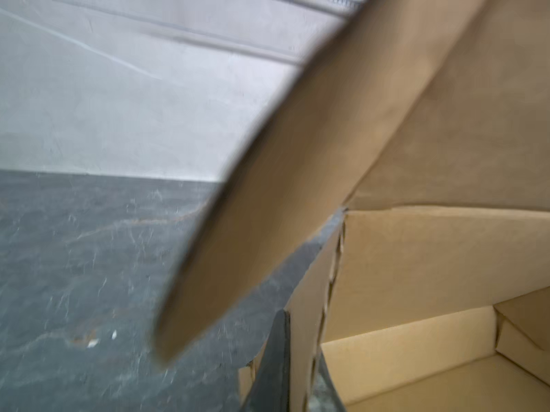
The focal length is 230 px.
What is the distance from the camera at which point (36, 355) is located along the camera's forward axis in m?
0.200

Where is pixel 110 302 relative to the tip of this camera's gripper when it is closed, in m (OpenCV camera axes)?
(-0.164, 0.040, 0.144)

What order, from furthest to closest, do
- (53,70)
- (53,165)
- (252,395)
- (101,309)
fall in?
(53,165), (53,70), (101,309), (252,395)

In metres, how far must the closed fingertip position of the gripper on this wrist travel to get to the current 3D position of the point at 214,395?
0.142

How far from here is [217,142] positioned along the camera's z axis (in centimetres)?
44.2

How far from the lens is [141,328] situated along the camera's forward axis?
0.225 m

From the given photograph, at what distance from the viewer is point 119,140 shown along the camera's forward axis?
1.368ft

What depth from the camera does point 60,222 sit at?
1.034 feet

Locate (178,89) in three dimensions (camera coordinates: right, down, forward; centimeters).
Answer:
(-15.8, -18.1, 38.8)

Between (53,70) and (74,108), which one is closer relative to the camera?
(53,70)

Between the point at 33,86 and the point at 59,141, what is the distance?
7.8cm

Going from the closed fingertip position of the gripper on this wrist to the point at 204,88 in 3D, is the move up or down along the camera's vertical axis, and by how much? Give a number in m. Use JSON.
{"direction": "up", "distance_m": 0.233}

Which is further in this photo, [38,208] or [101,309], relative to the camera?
[38,208]

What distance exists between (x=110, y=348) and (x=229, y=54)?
38.1cm

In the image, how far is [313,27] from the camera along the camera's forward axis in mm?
367

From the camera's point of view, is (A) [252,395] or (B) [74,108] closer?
(A) [252,395]

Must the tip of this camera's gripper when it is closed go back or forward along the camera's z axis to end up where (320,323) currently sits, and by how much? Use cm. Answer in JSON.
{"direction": "back", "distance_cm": 2.9}

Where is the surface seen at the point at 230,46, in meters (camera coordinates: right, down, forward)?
(-0.070, -0.238, 0.365)

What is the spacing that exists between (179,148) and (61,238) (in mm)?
212

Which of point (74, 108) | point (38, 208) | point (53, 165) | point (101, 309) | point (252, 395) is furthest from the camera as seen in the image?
point (53, 165)

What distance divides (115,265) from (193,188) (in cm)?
17.3

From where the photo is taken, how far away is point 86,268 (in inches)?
10.47

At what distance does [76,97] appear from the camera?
1.234 feet

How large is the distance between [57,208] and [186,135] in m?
0.202

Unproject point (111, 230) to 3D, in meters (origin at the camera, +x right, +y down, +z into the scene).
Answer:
(-0.207, 0.029, 0.315)

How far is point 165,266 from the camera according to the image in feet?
0.925

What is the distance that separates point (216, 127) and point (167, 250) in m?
0.226
